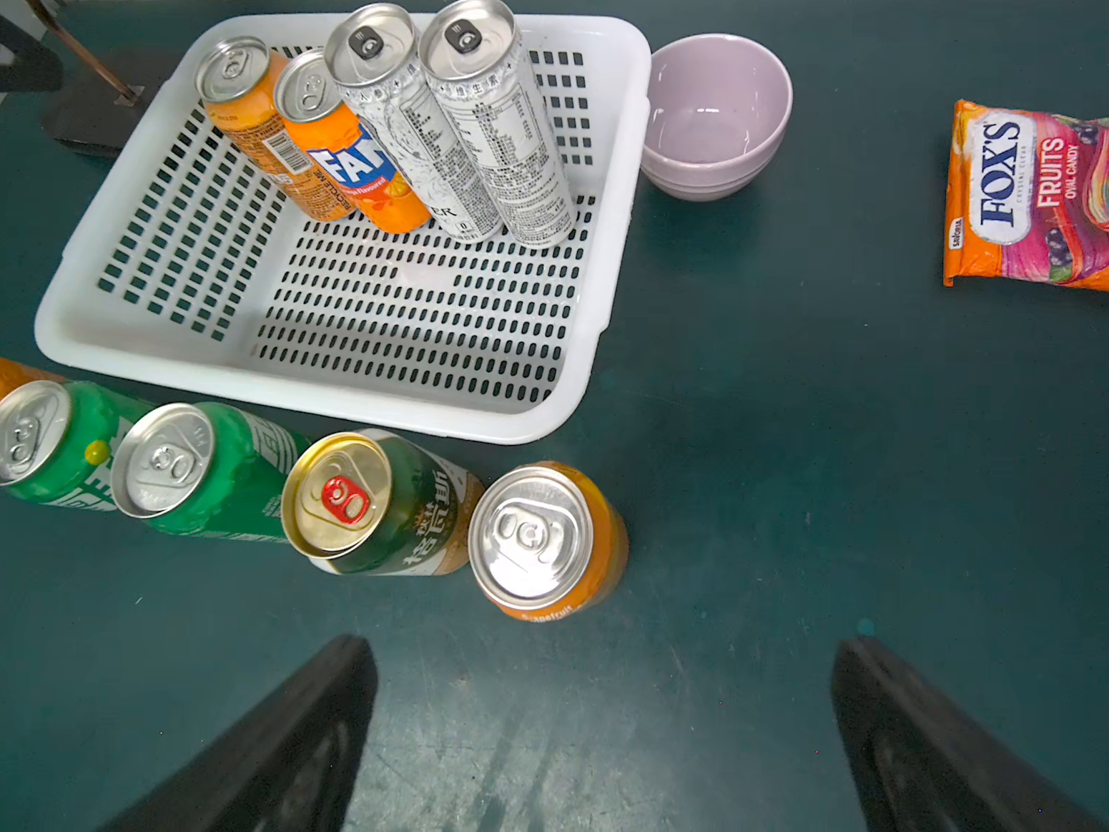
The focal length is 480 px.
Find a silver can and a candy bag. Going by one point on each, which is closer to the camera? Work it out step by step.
Silver can: pixel (472, 52), depth ≈ 25.6 cm
Candy bag: pixel (1077, 201), depth ≈ 32.0 cm
Depths: 25.6 < 32.0
Closer to the camera: silver can
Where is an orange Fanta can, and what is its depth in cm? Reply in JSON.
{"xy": [329, 132], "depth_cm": 30.7}
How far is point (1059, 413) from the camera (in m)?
0.31
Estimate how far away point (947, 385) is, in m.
0.32
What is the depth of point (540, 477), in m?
0.21
